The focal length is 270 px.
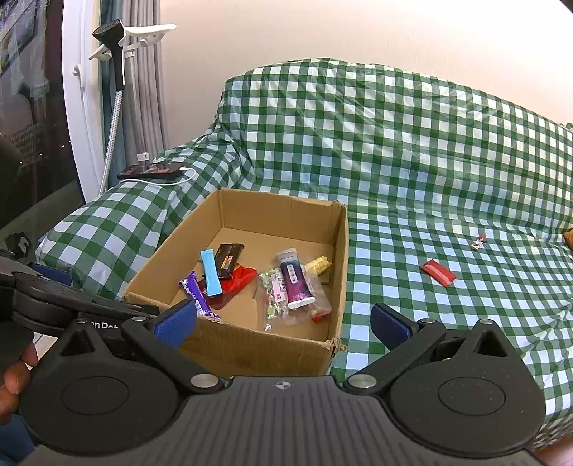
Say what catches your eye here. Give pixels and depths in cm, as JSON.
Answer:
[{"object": "flat red wrapper", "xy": [438, 273], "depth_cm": 53.4}, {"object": "green-and-white checked sofa cover", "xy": [430, 179], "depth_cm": 71.7}, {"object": "small red-and-white candy", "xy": [478, 243], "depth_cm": 62.6}]

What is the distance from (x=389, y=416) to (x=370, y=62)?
99.1cm

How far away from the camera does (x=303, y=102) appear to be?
29.09 inches

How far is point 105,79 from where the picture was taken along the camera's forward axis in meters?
0.716

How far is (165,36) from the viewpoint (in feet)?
2.770

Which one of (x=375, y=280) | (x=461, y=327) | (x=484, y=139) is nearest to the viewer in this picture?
(x=461, y=327)

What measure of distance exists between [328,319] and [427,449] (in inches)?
15.37

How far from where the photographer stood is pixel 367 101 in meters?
0.690

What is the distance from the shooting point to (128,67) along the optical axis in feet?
2.160

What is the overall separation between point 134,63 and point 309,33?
627 mm

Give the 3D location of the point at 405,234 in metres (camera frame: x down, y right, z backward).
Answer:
(-0.016, 0.326, -0.670)

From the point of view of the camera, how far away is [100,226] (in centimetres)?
39.1

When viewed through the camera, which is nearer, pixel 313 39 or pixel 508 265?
pixel 508 265

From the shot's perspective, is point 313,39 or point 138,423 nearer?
point 138,423

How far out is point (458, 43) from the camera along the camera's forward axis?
0.594 m

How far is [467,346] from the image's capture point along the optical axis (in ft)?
0.210

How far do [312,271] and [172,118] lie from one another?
1021mm

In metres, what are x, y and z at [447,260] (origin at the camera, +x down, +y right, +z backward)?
(0.050, 0.407, -0.577)
